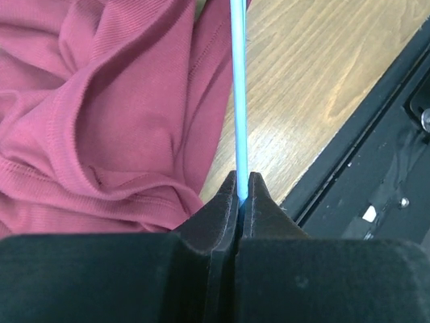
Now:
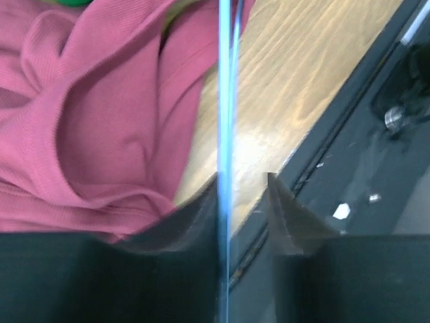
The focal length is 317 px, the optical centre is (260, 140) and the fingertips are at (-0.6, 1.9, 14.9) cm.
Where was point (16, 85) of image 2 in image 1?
[54, 66]
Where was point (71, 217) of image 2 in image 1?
[95, 205]
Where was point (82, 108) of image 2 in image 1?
[109, 93]
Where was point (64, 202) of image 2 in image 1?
[83, 192]
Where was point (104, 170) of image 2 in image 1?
[129, 158]
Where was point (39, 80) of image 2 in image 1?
[75, 62]
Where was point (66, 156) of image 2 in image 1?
[91, 142]
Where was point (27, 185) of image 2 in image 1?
[50, 172]
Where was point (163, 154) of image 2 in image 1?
[191, 144]
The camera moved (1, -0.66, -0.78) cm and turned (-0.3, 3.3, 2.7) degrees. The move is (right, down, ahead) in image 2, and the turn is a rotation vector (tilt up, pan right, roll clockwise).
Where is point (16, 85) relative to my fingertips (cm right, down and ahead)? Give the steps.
Match in image 1: (54, 66)
Lens distortion: small
With the camera's turn undone = (54, 66) rotated by (0.3, -3.3, -2.7) degrees = (23, 72)
Disparity in y = 72 - 85 = -13 px
Pixels from centre = 72 - 140 = -68 px
Depth = (focal length × move down - pixels from centre × move ahead) / disparity = (317 × (-0.66) - (-68) × (-0.78)) / (-13) = (-209.22 - 53.04) / (-13) = -262.26 / (-13) = 20.2 cm
Right of the camera ≈ -15.8 cm
Down from the camera ≈ -3.6 cm
Offset = (right, down, depth) - fingertips = (-15.8, -3.6, 20.2) - (-0.6, 1.9, 14.9) = (-15.2, -5.5, 5.3) cm
Between the fingers? no
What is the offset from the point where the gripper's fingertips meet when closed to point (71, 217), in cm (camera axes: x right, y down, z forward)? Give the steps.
Match in image 1: (95, 205)
Lens distortion: small
With the camera's turn undone = (95, 205) rotated by (0.3, -3.3, -2.7) degrees = (75, 214)
Disparity in x = 75 - 71 = 4 px, too small to triangulate
Depth by eye ≈ 20.7 cm
Right of the camera ≈ -12.5 cm
Down from the camera ≈ 5.1 cm
Offset = (right, down, depth) - fingertips = (-12.5, 5.1, 20.7) - (-0.6, 1.9, 14.9) = (-11.9, 3.2, 5.8) cm
Between the fingers? no
